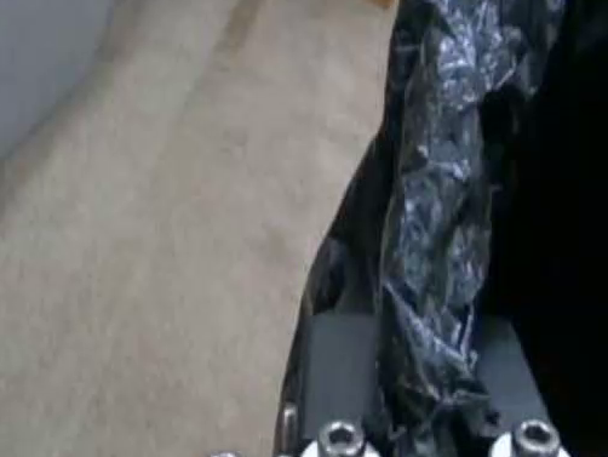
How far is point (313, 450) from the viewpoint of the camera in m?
0.093

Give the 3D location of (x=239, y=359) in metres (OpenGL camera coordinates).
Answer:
(-0.063, -0.100, -0.603)

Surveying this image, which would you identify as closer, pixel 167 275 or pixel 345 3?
pixel 167 275

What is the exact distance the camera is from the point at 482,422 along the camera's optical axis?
0.306ft

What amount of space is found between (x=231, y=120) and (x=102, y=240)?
30.0 centimetres

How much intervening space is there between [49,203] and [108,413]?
0.231 metres

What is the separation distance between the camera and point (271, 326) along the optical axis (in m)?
0.647

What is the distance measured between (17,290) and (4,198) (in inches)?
4.32

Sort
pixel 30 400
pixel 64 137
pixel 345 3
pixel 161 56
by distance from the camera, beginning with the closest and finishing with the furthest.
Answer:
pixel 30 400 → pixel 64 137 → pixel 161 56 → pixel 345 3

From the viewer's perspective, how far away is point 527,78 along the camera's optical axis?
128 mm

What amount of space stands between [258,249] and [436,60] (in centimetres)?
61.6

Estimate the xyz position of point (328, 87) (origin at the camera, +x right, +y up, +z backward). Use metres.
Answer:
(0.049, 0.186, -1.078)

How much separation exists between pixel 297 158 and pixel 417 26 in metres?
0.762

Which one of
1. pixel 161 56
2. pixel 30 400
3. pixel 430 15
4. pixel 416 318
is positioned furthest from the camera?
pixel 161 56

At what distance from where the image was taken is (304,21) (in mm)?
1242

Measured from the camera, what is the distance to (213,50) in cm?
102.9

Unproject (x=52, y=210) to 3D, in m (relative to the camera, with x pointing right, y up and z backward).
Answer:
(-0.269, 0.013, -0.664)

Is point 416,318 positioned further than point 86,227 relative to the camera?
No

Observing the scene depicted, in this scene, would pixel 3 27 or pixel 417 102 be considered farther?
pixel 3 27

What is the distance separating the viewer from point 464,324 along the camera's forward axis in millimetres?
105

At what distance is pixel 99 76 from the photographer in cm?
86.5

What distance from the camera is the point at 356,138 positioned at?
992 millimetres

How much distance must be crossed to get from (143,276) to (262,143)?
0.985 ft
